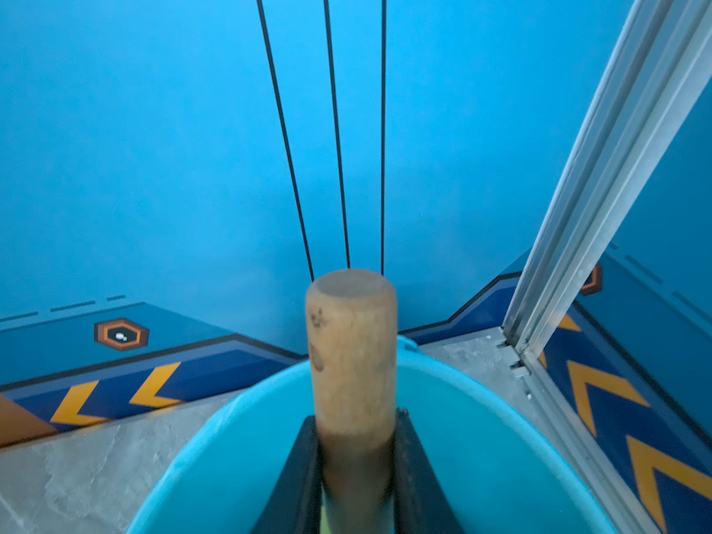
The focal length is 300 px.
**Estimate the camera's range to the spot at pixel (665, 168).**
9.2 in

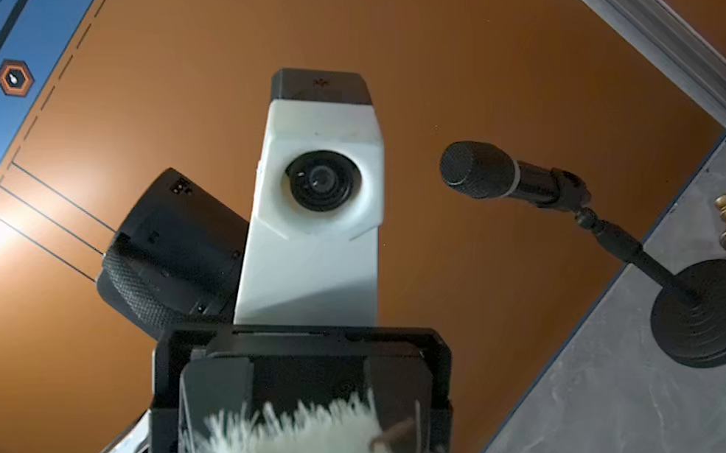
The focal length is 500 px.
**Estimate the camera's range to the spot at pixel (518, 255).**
28.7 in

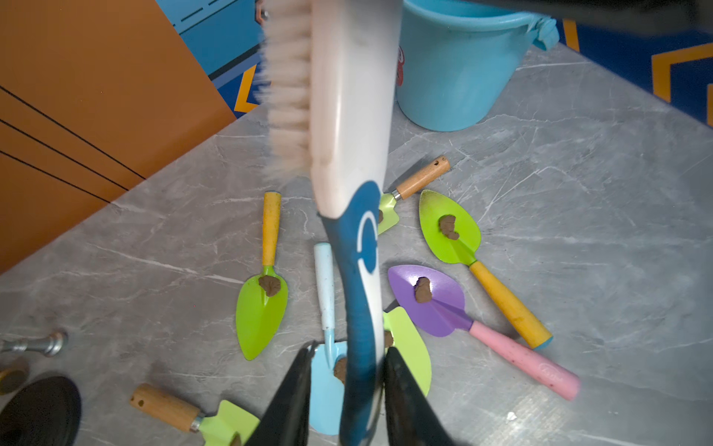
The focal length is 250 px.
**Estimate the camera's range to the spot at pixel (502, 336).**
11.0 in

